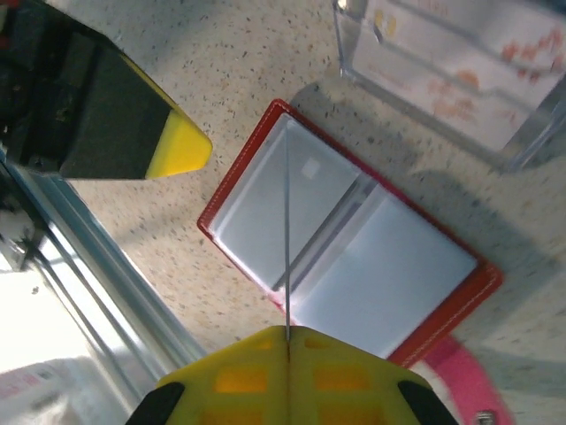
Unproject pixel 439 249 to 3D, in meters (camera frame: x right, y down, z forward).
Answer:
(0.076, 0.016, 0.169)

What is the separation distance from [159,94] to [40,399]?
13.23 inches

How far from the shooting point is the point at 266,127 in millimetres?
213

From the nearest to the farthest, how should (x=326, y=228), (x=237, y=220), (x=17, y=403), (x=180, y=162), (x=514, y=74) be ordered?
(x=514, y=74) < (x=180, y=162) < (x=326, y=228) < (x=237, y=220) < (x=17, y=403)

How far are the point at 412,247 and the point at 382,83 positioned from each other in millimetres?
88

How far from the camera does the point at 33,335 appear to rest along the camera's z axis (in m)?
0.361

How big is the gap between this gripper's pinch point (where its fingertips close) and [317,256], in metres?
0.108

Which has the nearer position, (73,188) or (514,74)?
(514,74)

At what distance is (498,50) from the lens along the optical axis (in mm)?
130

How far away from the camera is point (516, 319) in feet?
0.537

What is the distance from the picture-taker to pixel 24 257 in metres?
0.352

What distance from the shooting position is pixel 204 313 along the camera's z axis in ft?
0.830

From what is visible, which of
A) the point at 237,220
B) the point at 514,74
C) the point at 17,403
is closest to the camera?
the point at 514,74

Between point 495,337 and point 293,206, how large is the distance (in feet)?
0.405

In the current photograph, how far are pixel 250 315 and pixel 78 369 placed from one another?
0.701 ft

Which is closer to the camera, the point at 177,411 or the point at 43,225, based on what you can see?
the point at 177,411

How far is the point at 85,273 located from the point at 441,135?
315mm

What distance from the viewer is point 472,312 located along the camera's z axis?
0.172 metres

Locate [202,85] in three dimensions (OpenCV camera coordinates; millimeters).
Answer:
(-58, -92, 244)

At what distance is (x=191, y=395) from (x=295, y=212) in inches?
5.90

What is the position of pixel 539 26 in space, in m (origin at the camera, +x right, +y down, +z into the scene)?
(0.087, -0.065, 0.118)

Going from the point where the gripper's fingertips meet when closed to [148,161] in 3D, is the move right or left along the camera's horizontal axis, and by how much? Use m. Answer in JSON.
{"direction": "left", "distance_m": 0.065}

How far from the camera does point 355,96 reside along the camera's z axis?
0.638 feet

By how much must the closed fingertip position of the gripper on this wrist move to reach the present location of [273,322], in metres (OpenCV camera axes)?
(-0.008, 0.035, 0.133)

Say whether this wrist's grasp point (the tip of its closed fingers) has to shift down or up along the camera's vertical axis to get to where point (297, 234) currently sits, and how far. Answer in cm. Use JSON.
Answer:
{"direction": "up", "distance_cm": 2.4}

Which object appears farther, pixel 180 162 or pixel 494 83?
pixel 180 162

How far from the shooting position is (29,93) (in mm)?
137
